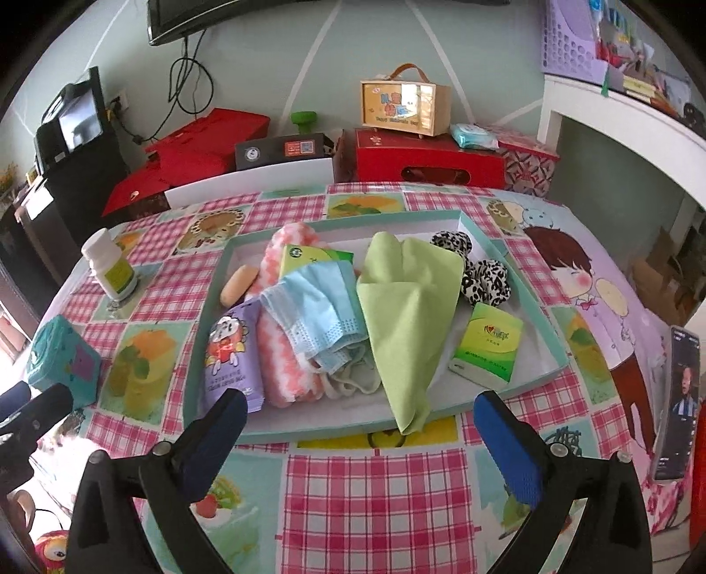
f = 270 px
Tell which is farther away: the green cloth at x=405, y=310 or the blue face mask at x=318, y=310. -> the blue face mask
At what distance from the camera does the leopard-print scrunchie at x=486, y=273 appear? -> 237 mm
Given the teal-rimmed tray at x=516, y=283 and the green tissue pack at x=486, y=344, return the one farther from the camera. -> the teal-rimmed tray
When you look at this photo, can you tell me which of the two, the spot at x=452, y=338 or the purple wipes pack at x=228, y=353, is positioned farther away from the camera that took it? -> the spot at x=452, y=338
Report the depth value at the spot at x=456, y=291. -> 213 mm
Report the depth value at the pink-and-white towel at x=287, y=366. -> 180 mm
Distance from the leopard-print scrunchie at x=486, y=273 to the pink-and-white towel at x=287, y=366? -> 194 mm
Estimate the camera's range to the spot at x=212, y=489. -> 145 mm
